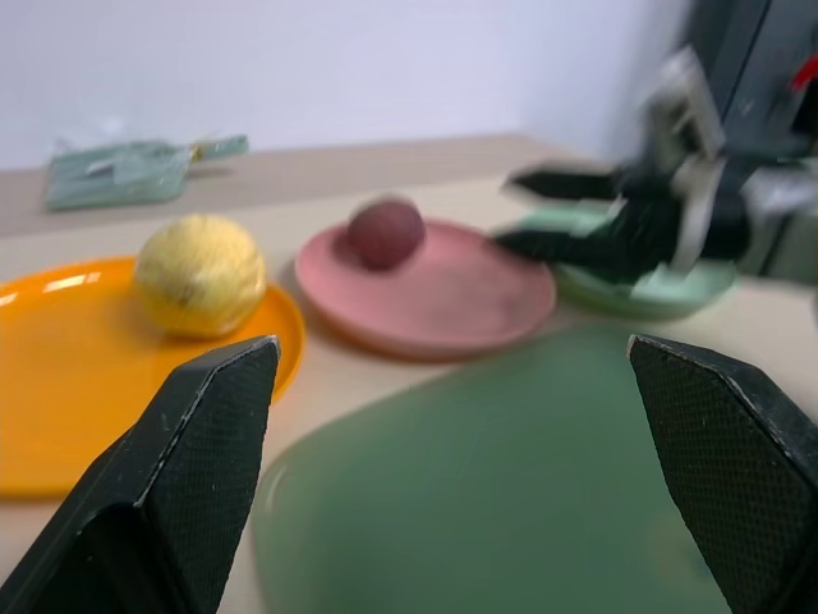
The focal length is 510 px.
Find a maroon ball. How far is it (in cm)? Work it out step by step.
Position in the image: (387, 230)
Opposite edges: (358, 255), (416, 208)
Apparent size = sqrt((416 - 358)**2 + (255 - 208)**2) = 75 px
Physical size ~ 5.9 cm
Depth = focal length * physical size / apparent size = 510 * 5.9 / 75 = 40.1 cm
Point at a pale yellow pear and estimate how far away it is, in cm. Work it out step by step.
Position in the image: (200, 278)
Opposite edges: (200, 215), (200, 337)
Apparent size = 337 - 215 = 122 px
Physical size ~ 7.1 cm
Depth = focal length * physical size / apparent size = 510 * 7.1 / 122 = 29.7 cm
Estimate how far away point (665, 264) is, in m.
0.27
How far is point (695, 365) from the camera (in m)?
0.08
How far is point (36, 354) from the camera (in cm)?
28.1
